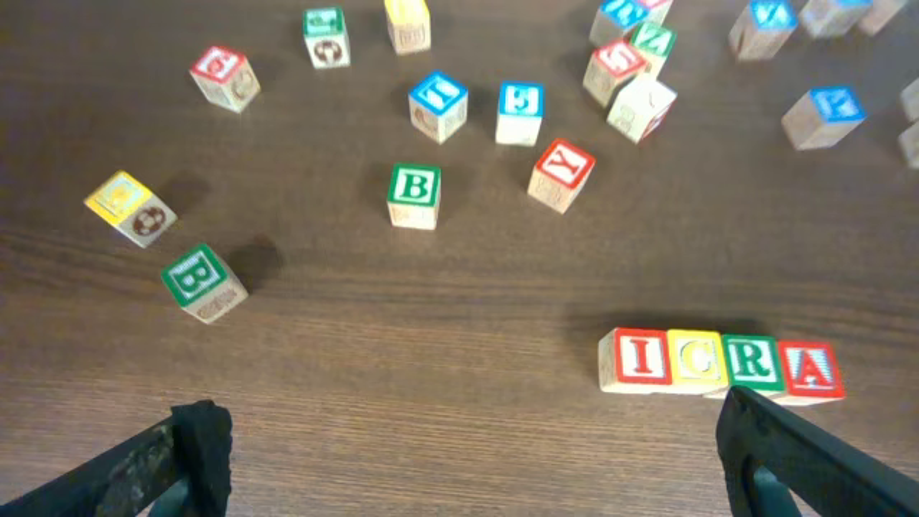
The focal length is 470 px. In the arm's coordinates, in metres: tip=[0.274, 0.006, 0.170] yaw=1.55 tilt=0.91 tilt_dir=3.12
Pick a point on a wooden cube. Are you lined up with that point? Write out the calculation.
Wooden cube: at (566, 164)
Spot straight below the gripper: (453, 464)
Offset right in the picture ≈ 0.071 m
Offset up in the picture ≈ 0.179 m
Picture right, in the arm's axes = (cos(yaw), sin(yaw)) = (cos(1.55), sin(1.55)) = (0.021, 1.000)
Picture up, in the arm's axes = (-sin(yaw), cos(yaw)) = (-1.000, 0.021)
Move = offset right · picture right + offset up · picture up = 0.071 · (0.021, 1.000) + 0.179 · (-1.000, 0.021) = (-0.178, 0.075) m
Goal = tip + move = (0.274, 0.006) + (-0.178, 0.075) = (0.096, 0.081) m
Distance to move = √((-0.178)² + 0.075²) = 0.193 m
Lined up (within 0.02 m)? 0.193 ≥ 0.02, so no
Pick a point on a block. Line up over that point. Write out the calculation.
Block: at (122, 201)
Spot straight below the gripper: (453, 464)
Offset right in the picture ≈ -0.208 m
Offset up in the picture ≈ 0.146 m
Picture right, in the arm's axes = (cos(yaw), sin(yaw)) = (cos(1.55), sin(1.55)) = (0.021, 1.000)
Picture up, in the arm's axes = (-sin(yaw), cos(yaw)) = (-1.000, 0.021)
Move = offset right · picture right + offset up · picture up = -0.208 · (0.021, 1.000) + 0.146 · (-1.000, 0.021) = (-0.150, -0.205) m
Goal = tip + move = (0.274, 0.006) + (-0.150, -0.205) = (0.124, -0.199) m
Distance to move = √((-0.150)² + (-0.205)²) = 0.254 m
Lined up to begin with (within 0.02 m)? 0.254 ≥ 0.02, so no
